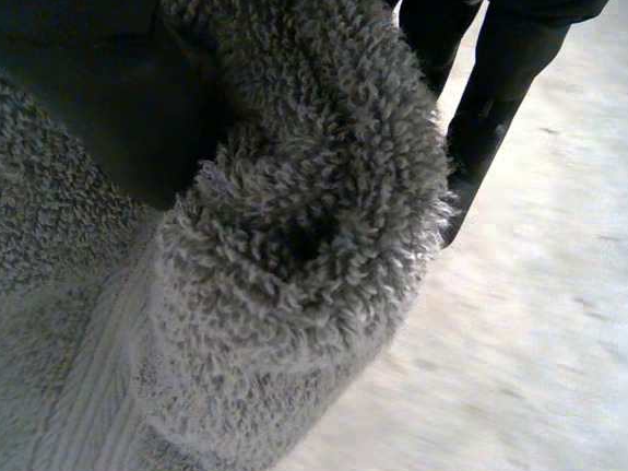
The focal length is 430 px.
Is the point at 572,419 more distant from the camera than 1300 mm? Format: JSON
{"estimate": false}
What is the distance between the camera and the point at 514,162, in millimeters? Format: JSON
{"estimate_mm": 716}
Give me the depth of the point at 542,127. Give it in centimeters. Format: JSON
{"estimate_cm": 76.7}
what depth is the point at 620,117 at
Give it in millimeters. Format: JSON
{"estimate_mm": 816}
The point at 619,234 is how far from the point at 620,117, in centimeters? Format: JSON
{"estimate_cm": 27.0}
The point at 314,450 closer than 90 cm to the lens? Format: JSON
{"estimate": true}
